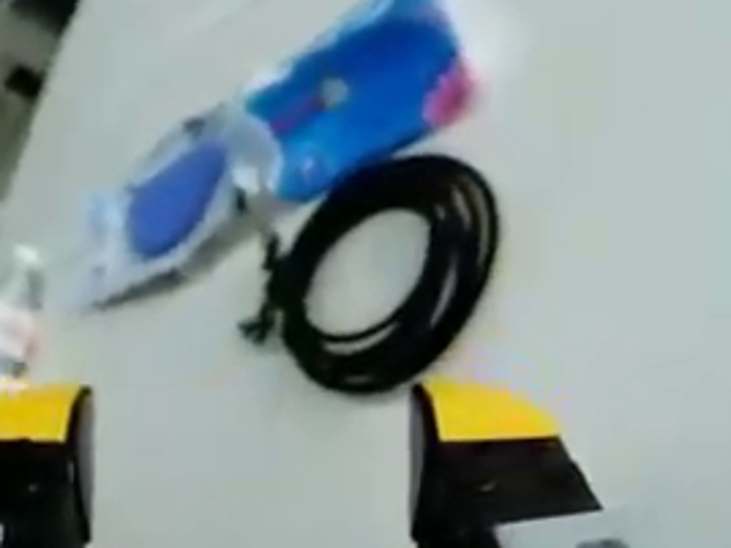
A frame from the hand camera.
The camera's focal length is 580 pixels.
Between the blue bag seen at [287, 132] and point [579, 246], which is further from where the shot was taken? the blue bag seen at [287, 132]
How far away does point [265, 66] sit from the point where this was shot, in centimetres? about 38.2 centimetres
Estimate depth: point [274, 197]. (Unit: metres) about 0.326 metres
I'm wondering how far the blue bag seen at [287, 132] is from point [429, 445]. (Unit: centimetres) about 25.2 centimetres
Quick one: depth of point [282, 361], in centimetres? about 28.0 centimetres
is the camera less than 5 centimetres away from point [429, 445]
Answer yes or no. no
